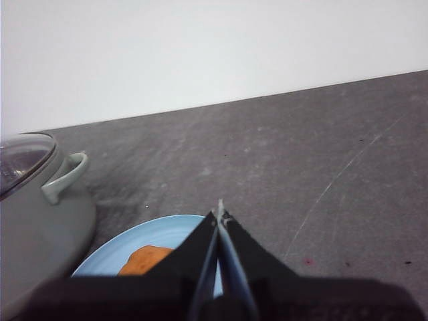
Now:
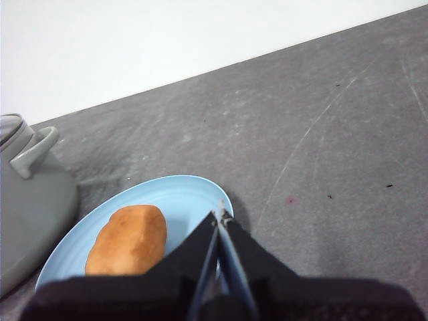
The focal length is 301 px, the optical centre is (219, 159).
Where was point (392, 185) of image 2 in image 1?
[410, 262]
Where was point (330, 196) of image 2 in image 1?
[348, 264]
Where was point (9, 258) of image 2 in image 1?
[27, 282]
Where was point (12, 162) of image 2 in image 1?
[43, 188]
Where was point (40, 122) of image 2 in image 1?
[62, 127]
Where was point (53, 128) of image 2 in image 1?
[84, 156]
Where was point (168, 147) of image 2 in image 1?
[187, 178]
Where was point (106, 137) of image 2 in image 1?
[127, 156]
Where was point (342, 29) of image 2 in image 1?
[369, 77]
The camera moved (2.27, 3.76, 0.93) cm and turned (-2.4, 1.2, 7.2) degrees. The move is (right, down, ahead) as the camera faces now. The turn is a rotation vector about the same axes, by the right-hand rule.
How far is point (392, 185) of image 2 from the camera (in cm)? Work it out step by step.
In image 1: (410, 262)
Lens distortion: small
Corrected for the turn = (410, 262) rotated by (2.4, -1.2, -7.2) degrees = (409, 223)
Shift in y = 223 - 185 = 38 px
Pixels from centre = 223 - 159 = 64 px
Depth = (focal length * move down - pixels from centre * move ahead) / shift = (301 * 3.76 - 64 * 0.93) / 38 = (1131.76 - 59.52) / 38 = 1072.24 / 38 = 28.2 cm
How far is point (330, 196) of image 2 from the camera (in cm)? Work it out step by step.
In image 1: (348, 264)
Lens distortion: small
Corrected for the turn = (348, 264) rotated by (2.4, -1.2, -7.2) degrees = (350, 233)
Shift in y = 233 - 196 = 37 px
Pixels from centre = 233 - 159 = 74 px
Depth = (focal length * move down - pixels from centre * move ahead) / shift = (301 * 3.76 - 74 * 0.93) / 37 = (1131.76 - 68.82) / 37 = 1062.94 / 37 = 28.7 cm
